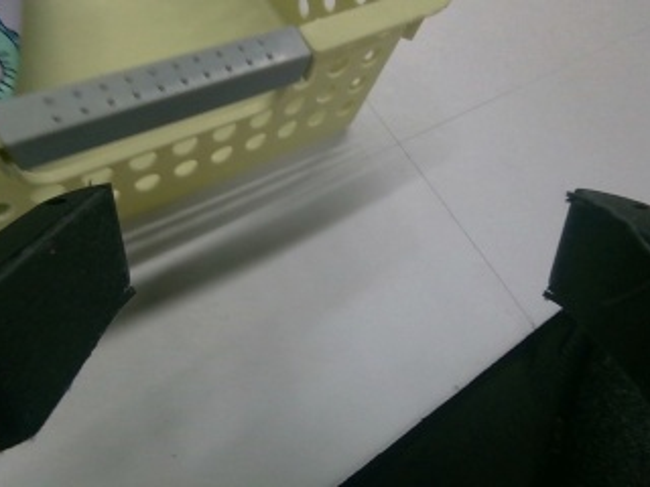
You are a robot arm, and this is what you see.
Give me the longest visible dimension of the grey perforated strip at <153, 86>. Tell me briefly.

It measures roughly 7.6 cm.

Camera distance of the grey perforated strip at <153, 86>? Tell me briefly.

About 10.3 cm.

